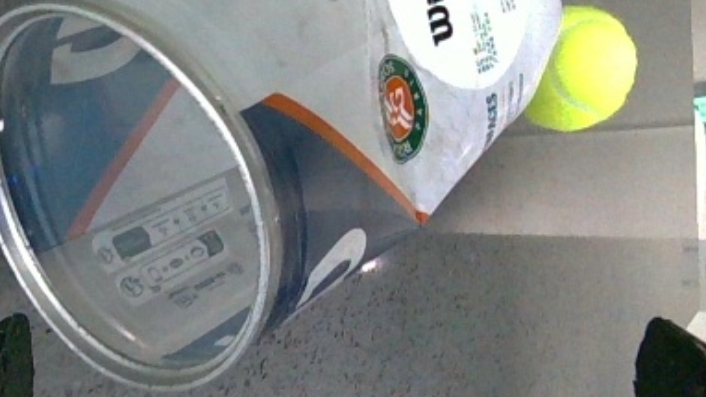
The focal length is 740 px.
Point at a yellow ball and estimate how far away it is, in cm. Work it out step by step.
Position in the image: (586, 82)
Edges: (566, 130), (611, 16)
Apparent span = sqrt((611 - 566)^2 + (130 - 16)^2) = 123 px
True span: about 6.4 cm
Depth = focal length * true span / apparent span = 740 * 6.4 / 123 = 38.5 cm
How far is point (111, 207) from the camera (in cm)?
17.4
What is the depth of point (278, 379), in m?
0.245
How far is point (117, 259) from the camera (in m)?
0.174
